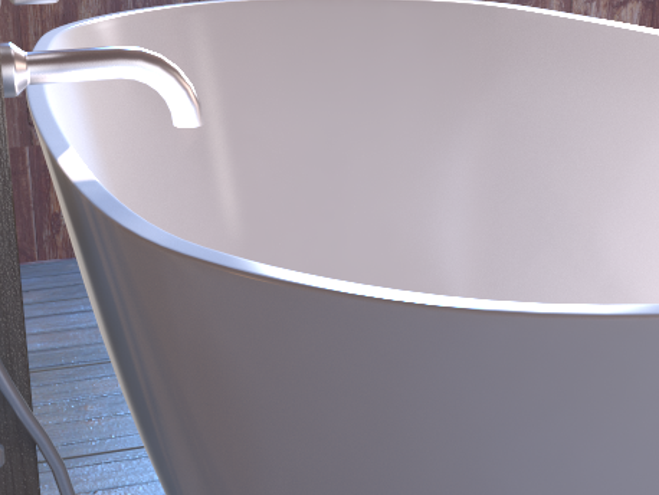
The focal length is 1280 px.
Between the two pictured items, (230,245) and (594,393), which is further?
(230,245)

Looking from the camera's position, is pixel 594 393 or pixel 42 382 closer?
pixel 594 393

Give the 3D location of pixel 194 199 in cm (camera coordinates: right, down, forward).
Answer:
(-28, -10, 268)

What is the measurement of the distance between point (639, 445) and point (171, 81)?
26.3 inches

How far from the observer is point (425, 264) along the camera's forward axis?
8.91 feet

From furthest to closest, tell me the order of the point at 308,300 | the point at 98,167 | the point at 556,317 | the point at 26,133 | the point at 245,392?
the point at 26,133 → the point at 98,167 → the point at 245,392 → the point at 308,300 → the point at 556,317

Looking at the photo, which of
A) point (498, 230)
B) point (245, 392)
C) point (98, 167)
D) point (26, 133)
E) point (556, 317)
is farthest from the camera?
point (26, 133)

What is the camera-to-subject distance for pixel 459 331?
1016 millimetres

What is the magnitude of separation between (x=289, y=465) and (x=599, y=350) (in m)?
0.34

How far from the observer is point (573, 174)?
8.05 feet

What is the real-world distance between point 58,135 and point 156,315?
43 centimetres

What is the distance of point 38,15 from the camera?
2.99 m

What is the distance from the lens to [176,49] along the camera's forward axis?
8.89ft

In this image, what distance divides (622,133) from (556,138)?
0.18 meters

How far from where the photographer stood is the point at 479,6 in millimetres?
2694

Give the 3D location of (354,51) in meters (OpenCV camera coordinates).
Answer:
(0.05, -0.43, 2.80)

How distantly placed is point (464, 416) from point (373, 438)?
0.09m

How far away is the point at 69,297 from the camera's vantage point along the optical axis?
291 centimetres

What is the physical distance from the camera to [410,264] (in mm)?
2726

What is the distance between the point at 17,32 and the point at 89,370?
93 cm

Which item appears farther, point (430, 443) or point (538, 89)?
point (538, 89)

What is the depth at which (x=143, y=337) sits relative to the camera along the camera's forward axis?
1.31 metres

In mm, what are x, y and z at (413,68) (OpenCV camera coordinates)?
(180, -384, 2765)
